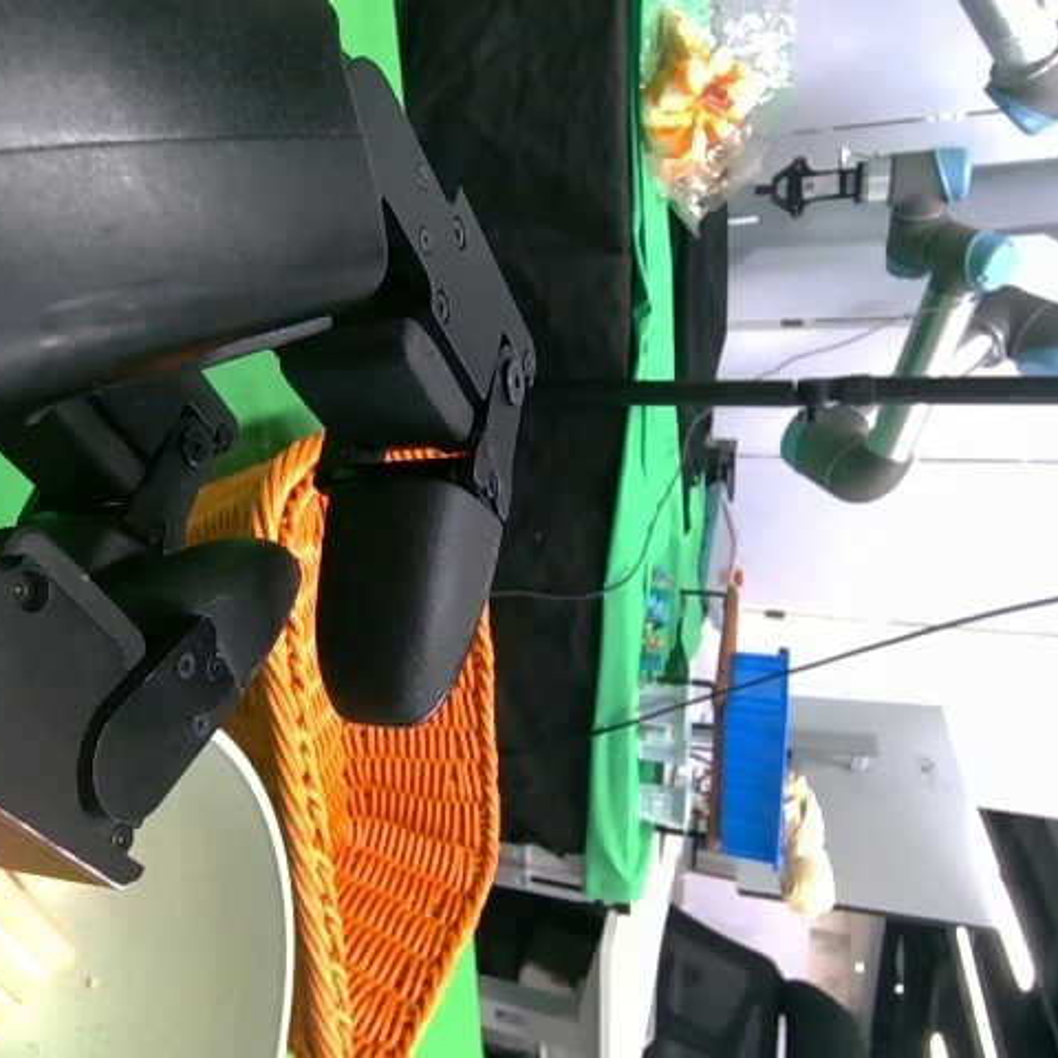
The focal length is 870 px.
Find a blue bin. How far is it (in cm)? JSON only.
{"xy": [757, 710], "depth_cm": 107.2}
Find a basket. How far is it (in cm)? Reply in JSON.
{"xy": [389, 814], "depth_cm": 50.0}
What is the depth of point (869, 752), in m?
1.467
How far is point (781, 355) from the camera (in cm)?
180.1
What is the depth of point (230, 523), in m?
0.302
